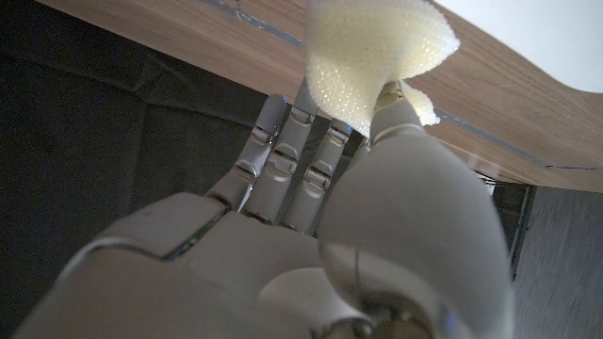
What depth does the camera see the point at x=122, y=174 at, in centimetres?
Maybe 45.8 cm.
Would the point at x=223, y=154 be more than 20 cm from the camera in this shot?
yes
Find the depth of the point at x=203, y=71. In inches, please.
Looks like 18.7 in.
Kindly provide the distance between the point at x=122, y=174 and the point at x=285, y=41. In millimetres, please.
That's roughly 447 mm.
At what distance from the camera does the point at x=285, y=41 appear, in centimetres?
The camera is 27.1 cm from the point at x=285, y=41.
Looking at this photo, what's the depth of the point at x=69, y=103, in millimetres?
I'd say 426 mm.
